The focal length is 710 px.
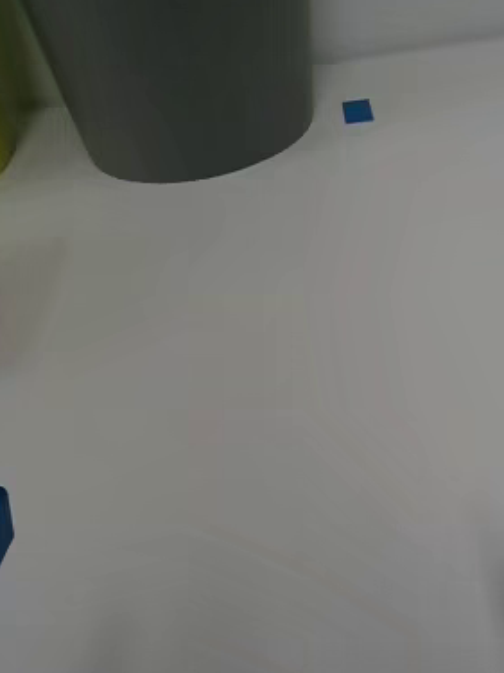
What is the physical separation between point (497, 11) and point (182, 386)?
1.400 feet

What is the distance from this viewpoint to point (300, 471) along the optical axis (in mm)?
245

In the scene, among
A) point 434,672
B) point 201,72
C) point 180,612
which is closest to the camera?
point 434,672

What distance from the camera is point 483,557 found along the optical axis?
209 millimetres

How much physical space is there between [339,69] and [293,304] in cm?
29.7

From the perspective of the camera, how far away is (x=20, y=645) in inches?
8.38

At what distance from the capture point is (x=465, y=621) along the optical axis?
0.642 ft

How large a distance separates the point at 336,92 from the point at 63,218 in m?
0.22

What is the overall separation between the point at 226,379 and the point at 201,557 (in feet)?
0.26

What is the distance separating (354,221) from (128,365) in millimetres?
141

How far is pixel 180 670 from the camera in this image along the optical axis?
19.9cm

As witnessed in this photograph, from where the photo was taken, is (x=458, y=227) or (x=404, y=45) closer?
(x=458, y=227)

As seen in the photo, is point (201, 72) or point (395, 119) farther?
point (395, 119)

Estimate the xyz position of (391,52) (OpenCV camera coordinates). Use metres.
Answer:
(0.112, -0.227, 0.546)

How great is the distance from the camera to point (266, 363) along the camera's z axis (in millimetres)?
290

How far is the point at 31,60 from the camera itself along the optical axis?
1.754 feet

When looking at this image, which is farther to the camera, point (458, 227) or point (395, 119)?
point (395, 119)

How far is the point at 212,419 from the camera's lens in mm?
270

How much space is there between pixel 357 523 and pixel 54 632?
0.318 feet

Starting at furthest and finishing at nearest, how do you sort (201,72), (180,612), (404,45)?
1. (404,45)
2. (201,72)
3. (180,612)

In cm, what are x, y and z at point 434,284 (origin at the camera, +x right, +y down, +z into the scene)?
(8.2, -2.4, 31.2)

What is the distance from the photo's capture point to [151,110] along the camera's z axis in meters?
0.40

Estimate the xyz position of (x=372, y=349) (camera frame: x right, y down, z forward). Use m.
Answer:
(0.049, 0.005, 0.286)
